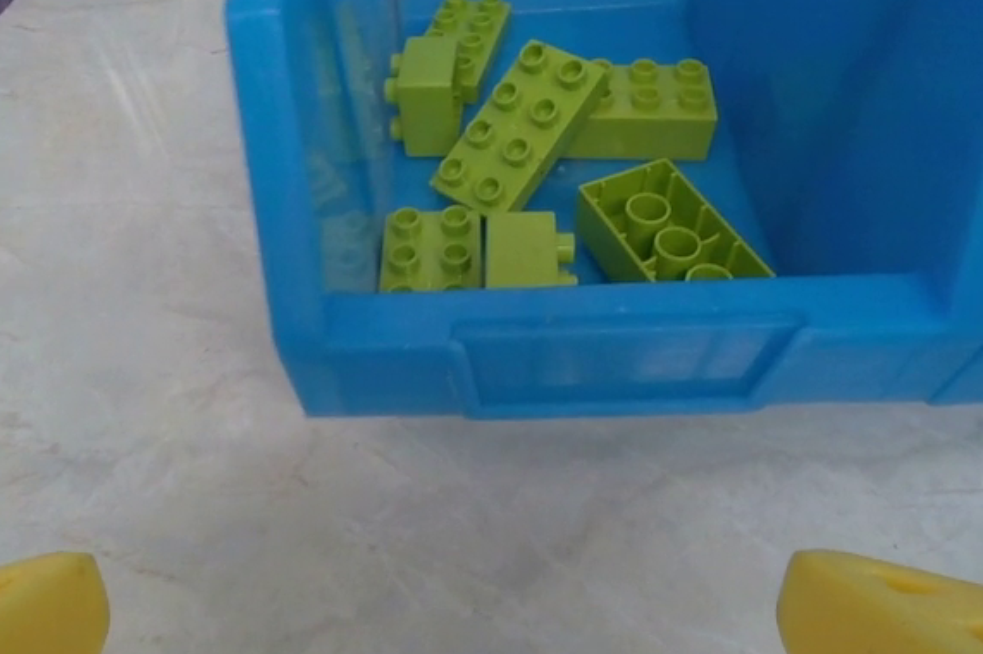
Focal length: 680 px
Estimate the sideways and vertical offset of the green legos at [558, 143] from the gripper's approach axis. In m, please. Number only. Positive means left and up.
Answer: (-0.041, 0.031)
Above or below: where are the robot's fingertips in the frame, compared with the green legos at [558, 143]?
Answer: below
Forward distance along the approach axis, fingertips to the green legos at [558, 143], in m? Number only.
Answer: 0.163
